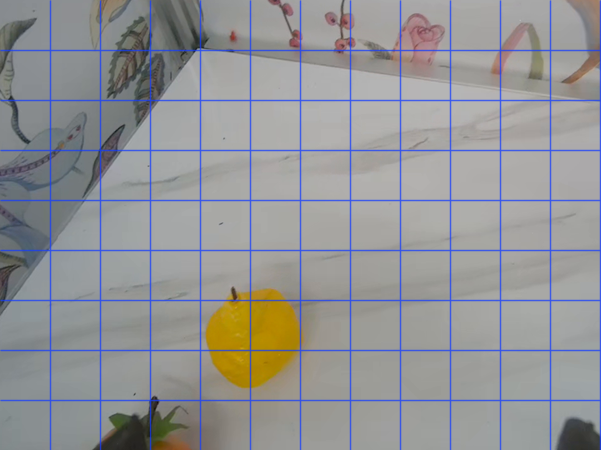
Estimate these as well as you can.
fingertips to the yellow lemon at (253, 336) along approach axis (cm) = 12
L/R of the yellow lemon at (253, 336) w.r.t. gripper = left
